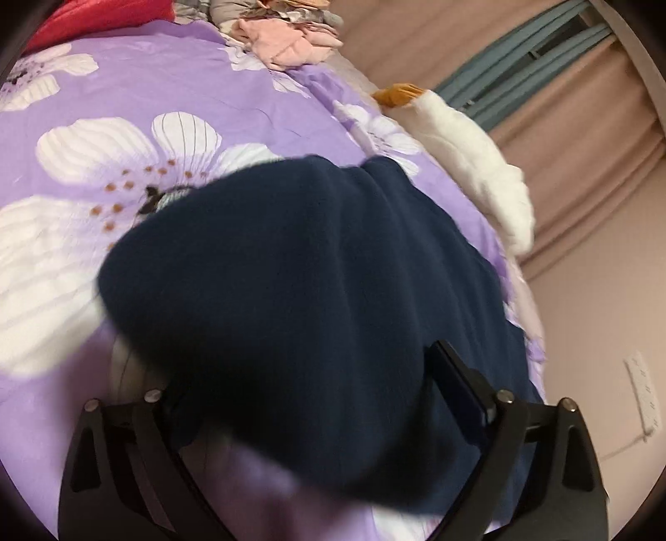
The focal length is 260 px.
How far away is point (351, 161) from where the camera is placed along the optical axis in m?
0.330

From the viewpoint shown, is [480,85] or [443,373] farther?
[480,85]

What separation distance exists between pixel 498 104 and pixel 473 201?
0.837 m

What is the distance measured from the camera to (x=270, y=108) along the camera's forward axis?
10.51 inches

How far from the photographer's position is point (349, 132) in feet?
1.316

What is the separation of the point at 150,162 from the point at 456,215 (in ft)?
1.697

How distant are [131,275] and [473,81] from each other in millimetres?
1374

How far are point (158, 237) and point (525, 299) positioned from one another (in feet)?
2.371

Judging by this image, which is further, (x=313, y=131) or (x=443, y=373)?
(x=313, y=131)

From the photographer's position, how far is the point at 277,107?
28.1 centimetres

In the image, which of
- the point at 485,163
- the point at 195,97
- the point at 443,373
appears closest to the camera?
the point at 443,373

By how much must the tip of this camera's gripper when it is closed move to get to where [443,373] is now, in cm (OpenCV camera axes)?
(4.4, 0.5, -4.0)

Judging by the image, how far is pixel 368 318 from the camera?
0.101 metres

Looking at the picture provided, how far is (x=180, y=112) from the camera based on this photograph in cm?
15.8

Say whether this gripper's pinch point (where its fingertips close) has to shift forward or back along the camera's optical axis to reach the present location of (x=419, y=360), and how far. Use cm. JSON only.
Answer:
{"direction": "back", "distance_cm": 3.1}

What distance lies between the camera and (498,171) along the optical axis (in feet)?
1.595

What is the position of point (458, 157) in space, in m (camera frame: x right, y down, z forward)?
(0.286, -0.266, 0.496)

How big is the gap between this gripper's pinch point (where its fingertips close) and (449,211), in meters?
0.448

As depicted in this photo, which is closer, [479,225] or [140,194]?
[140,194]

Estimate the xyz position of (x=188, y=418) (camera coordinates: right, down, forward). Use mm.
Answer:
(-46, 46, 61)

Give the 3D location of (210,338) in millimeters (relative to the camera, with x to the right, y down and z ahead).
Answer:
(-38, 20, 70)

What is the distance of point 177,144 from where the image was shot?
5.56 inches

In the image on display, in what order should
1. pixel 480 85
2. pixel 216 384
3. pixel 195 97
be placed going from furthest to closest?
1. pixel 480 85
2. pixel 195 97
3. pixel 216 384

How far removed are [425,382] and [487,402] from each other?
1.34 inches

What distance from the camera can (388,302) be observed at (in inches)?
4.24

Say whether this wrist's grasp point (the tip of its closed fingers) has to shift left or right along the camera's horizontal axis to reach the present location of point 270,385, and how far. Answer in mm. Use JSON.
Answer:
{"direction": "left", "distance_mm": 19}

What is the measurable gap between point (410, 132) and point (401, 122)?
0.124ft
